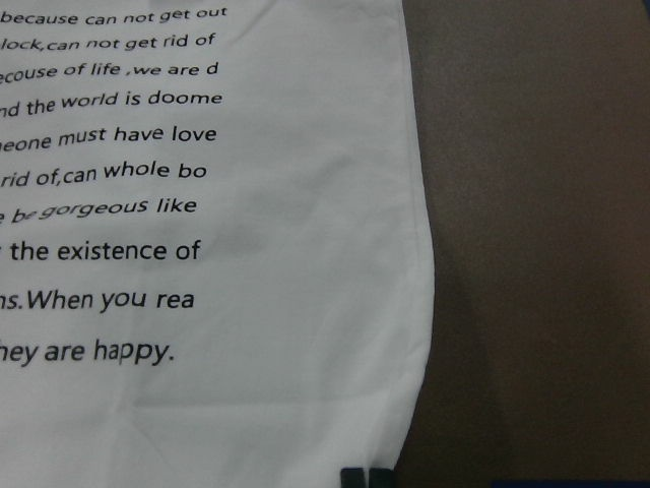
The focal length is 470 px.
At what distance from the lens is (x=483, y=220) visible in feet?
0.70

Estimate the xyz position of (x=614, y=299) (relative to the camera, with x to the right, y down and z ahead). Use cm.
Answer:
(12.0, 2.4, 19.5)

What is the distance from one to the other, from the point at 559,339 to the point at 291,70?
0.612 feet

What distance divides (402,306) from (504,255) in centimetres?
5.1

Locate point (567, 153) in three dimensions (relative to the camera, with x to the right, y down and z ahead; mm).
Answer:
(115, -43, 225)

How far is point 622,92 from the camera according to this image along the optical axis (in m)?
0.24

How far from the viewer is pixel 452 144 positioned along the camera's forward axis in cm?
23.1

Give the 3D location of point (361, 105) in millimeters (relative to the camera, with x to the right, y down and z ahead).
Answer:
(18, -71, 243)

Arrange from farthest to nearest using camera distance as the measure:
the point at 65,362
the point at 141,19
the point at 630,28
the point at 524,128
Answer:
the point at 141,19 → the point at 630,28 → the point at 524,128 → the point at 65,362

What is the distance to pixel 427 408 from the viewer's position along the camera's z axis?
18.2cm

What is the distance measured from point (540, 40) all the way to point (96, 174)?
0.24 m

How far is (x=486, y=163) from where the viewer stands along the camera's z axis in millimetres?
225

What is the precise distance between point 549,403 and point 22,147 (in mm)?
276

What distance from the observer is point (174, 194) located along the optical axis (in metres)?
0.23

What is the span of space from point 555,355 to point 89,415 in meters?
0.19

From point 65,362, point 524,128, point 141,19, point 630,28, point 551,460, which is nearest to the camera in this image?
point 551,460

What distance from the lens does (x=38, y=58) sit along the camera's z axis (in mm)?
267

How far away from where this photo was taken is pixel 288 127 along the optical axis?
0.790ft

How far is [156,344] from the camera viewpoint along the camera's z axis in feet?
0.65

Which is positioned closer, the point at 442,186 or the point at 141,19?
the point at 442,186

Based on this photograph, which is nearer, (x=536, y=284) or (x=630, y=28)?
(x=536, y=284)

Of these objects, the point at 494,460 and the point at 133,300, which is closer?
the point at 494,460

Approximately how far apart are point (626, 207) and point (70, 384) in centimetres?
25.2
